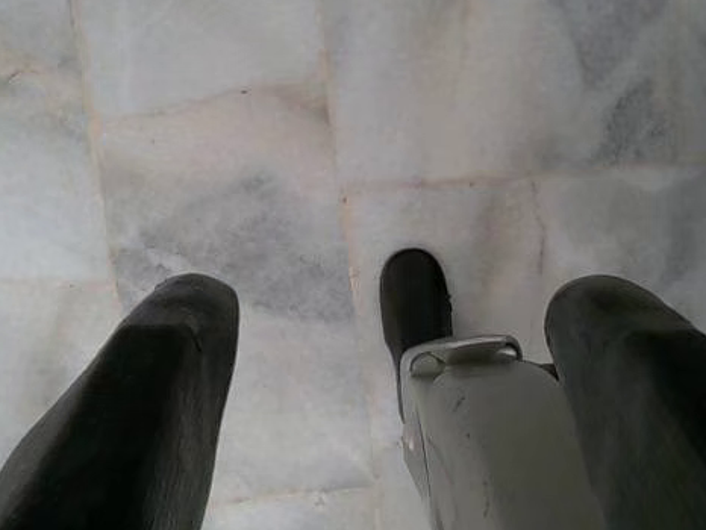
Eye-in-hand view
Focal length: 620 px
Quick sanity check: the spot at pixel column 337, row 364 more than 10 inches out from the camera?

Yep

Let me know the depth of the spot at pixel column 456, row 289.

About 25 inches from the camera.

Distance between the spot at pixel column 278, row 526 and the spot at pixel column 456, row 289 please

About 12 inches, straight-line.

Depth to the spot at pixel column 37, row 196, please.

I'd say 25 inches.

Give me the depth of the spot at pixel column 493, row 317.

The spot at pixel column 493, row 317 sits about 25 inches away.

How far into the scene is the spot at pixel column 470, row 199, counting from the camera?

Around 25 inches.

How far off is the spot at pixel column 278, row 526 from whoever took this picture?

That's 26 inches.

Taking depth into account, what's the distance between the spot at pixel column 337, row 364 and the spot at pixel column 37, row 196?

It comes to 14 inches.

